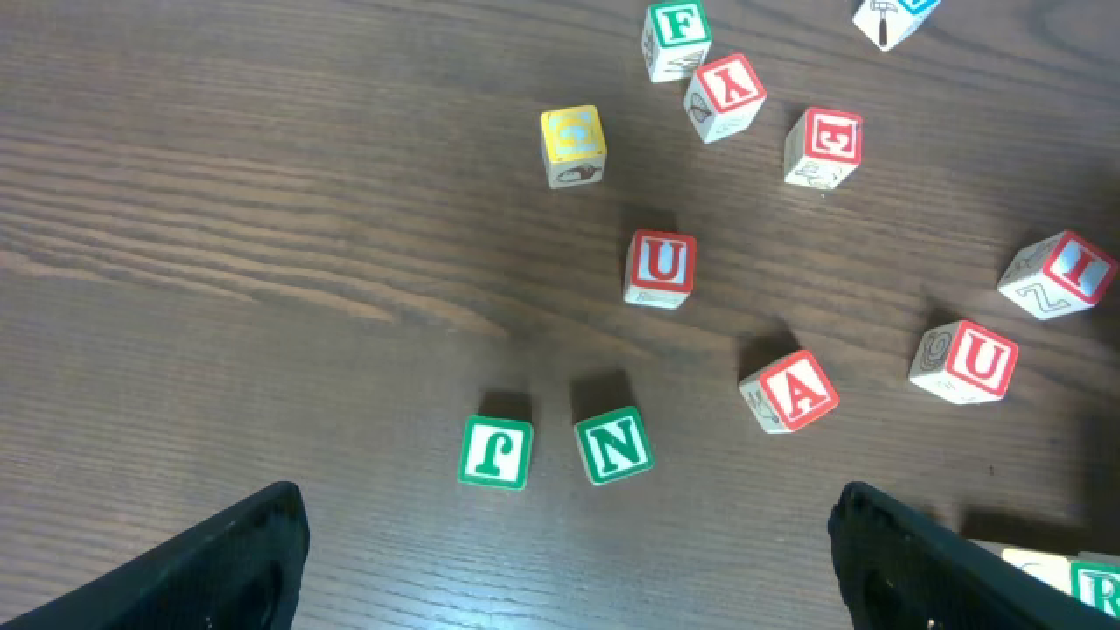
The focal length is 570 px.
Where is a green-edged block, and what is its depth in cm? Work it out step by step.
Pixel: (613, 440)
Edge pixels: (583, 456), (646, 436)
Apparent size = √((646 - 583)² + (456 - 436)²) = 66 px
True size ≈ 3.0 cm
Depth = focal length × true size / apparent size = 570 × 3.0 / 66 = 25.9 cm
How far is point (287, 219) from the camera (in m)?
0.313
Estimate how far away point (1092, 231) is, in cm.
32.1
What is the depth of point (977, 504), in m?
0.284
